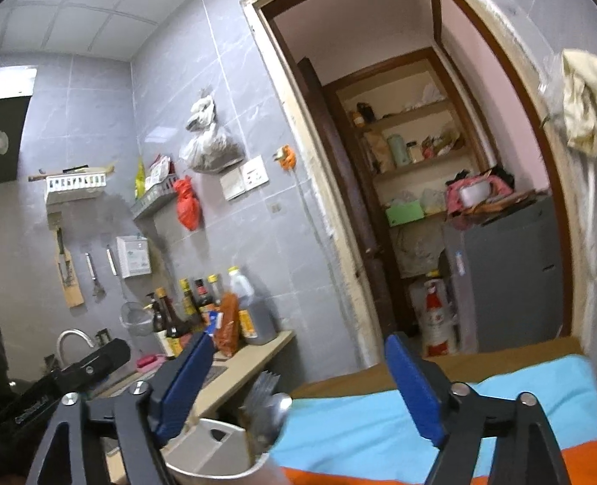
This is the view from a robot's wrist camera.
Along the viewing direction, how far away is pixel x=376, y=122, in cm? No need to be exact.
178 cm
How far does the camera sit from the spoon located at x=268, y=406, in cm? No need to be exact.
18 cm
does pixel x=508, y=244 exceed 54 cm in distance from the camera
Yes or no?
Yes
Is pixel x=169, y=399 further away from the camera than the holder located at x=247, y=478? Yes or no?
No
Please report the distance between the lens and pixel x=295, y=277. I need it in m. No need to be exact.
0.79 m
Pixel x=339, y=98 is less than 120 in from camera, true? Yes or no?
Yes
